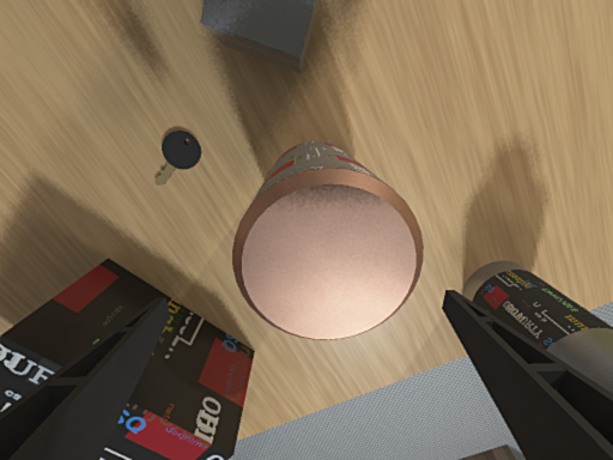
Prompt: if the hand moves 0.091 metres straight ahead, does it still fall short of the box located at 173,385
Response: No

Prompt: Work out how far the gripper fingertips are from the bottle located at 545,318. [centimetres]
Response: roughly 16.0 centimetres

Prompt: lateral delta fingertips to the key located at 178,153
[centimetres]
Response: Something like 8.5 centimetres to the left.

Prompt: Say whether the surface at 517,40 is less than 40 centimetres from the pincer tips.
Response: Yes

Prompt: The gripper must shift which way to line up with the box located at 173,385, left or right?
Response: Left!

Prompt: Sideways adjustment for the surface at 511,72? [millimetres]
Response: Best guess: 133 millimetres to the right.

